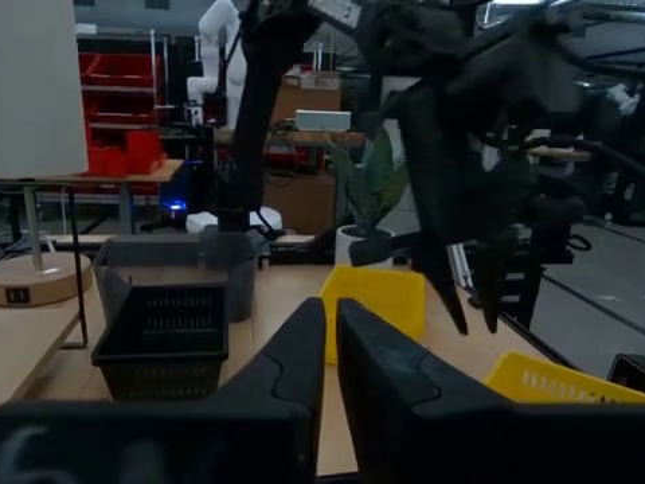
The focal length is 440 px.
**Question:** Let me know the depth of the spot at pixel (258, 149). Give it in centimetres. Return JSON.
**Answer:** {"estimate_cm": 65.6}

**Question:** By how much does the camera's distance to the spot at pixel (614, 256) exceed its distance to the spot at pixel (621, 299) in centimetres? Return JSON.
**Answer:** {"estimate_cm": 79.6}

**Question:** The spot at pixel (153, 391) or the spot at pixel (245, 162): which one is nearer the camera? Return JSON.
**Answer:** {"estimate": "spot at pixel (153, 391)"}

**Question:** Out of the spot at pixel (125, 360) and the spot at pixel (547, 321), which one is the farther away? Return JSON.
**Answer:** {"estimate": "spot at pixel (547, 321)"}

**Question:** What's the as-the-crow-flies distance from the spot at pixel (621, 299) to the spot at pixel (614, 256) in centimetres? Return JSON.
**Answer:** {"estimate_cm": 95.5}

